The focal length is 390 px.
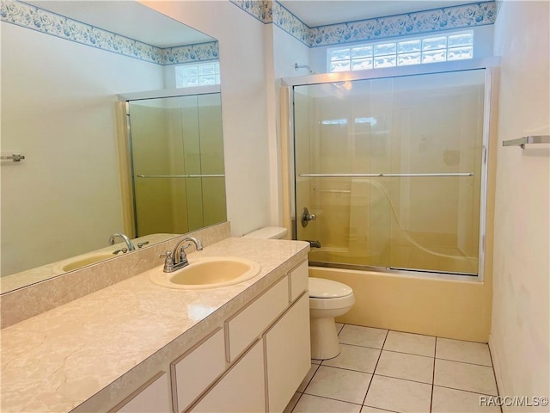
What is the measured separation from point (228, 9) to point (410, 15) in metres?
1.76

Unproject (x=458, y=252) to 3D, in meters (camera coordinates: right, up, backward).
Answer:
(1.49, -0.37, -3.13)

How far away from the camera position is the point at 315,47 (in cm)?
361

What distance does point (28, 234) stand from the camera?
4.20ft

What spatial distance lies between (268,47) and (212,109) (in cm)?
86

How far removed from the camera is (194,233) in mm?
2100

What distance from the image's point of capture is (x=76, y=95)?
1.45 metres

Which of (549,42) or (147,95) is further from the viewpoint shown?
(147,95)

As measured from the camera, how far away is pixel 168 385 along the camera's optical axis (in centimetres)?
106

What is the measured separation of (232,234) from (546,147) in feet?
5.67

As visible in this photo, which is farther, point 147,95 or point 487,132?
point 487,132

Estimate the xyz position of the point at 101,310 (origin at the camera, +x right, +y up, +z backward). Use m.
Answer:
(-0.57, -0.34, -1.27)

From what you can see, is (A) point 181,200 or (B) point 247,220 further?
(B) point 247,220

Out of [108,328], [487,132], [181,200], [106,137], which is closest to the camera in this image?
[108,328]

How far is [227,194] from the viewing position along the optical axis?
7.95 feet

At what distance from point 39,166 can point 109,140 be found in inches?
13.1

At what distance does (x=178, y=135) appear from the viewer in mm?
2076

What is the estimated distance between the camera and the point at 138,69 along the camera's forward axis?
1.74 metres

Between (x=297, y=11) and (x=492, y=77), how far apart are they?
1.55m

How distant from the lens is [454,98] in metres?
3.09

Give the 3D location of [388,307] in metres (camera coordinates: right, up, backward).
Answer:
(0.84, -0.75, -2.86)

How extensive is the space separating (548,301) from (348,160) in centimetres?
243

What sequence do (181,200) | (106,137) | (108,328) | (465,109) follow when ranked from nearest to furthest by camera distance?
(108,328), (106,137), (181,200), (465,109)
